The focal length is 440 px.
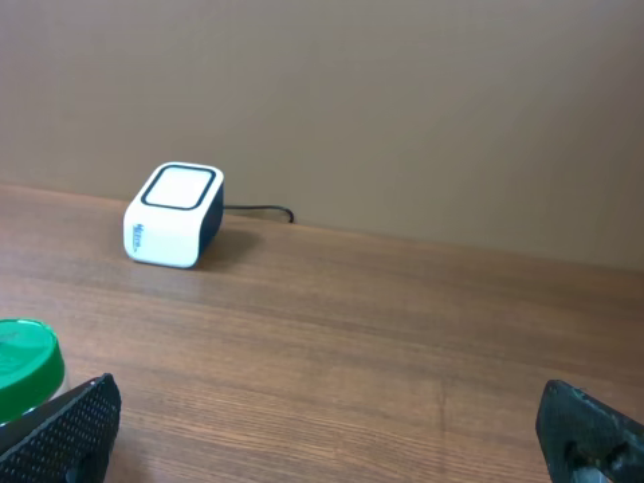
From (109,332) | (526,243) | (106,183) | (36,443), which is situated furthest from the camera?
(106,183)

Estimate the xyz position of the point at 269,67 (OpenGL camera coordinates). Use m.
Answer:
(-0.068, 0.223, -0.556)

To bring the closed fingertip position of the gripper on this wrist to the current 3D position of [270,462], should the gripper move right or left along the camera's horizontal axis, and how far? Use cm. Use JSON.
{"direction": "left", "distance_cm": 3.5}

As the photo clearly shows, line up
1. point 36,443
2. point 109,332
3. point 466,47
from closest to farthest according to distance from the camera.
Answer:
point 36,443 → point 109,332 → point 466,47

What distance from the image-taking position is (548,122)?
537 mm

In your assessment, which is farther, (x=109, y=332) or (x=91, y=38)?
(x=91, y=38)

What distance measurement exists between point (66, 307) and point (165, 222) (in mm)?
129

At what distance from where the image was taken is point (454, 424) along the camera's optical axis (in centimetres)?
32.4

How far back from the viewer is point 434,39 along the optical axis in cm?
51.4

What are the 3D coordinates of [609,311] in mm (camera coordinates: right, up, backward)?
(332, -81, -494)

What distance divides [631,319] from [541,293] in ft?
0.316

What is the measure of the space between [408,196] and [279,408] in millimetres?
369

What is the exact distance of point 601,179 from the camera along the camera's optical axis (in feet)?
1.827

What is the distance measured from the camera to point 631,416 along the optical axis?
0.349 meters

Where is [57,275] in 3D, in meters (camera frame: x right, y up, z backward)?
(-0.282, -0.036, -0.465)

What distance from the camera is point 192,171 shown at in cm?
54.5

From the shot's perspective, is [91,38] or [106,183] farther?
[106,183]

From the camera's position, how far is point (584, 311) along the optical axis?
48.9 centimetres

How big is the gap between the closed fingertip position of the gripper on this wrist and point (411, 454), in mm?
240

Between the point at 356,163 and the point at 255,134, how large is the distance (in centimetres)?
14.3

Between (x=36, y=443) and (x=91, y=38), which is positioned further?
(x=91, y=38)

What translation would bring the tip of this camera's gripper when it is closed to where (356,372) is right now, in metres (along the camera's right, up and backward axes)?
(0.028, -0.076, -0.273)

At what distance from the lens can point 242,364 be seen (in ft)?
1.198

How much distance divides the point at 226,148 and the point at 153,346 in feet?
1.059

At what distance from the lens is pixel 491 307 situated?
1.576 ft

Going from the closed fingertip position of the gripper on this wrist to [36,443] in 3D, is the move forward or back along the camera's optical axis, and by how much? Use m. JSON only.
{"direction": "back", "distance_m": 0.024}

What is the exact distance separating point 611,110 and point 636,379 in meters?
0.320
